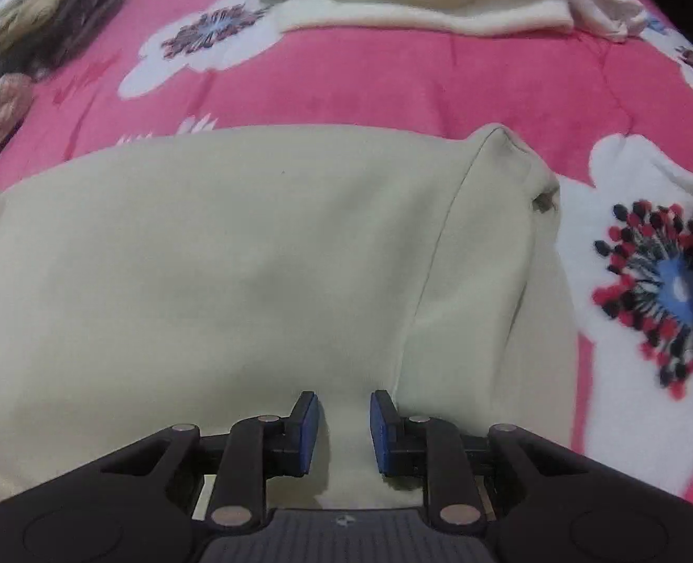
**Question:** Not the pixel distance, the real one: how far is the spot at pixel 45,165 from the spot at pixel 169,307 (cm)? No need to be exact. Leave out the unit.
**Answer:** 31

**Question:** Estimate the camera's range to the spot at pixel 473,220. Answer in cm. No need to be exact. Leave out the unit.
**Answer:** 13

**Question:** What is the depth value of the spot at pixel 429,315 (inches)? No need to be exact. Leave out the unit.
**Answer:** 5

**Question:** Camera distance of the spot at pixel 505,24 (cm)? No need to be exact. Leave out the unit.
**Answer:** 26

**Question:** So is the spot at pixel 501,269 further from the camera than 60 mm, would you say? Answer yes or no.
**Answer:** Yes.

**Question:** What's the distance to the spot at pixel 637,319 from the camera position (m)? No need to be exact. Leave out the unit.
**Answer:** 0.15

